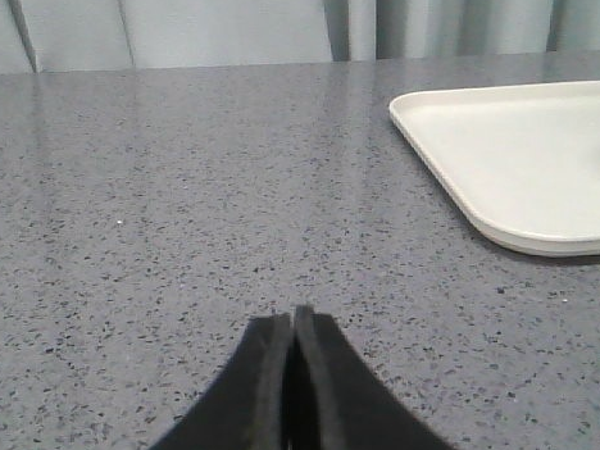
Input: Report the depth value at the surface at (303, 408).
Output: 9.7 cm
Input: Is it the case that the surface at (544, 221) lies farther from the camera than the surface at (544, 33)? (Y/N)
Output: N
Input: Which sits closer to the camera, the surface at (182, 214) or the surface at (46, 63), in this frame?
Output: the surface at (182, 214)
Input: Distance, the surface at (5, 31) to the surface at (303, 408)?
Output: 57.0 cm
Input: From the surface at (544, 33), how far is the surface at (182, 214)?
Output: 47.0 cm
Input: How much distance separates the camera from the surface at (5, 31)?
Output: 56.0 cm
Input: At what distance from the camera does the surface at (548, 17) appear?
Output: 62.5 cm
